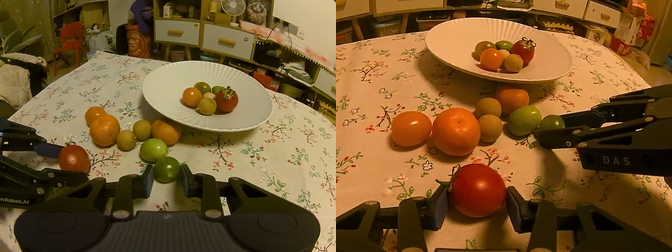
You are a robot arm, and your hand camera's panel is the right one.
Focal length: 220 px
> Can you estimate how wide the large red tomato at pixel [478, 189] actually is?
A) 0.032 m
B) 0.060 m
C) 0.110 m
A
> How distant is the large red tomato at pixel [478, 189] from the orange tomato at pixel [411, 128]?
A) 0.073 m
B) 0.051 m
A
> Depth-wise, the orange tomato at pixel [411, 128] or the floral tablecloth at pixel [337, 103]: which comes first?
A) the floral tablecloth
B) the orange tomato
B
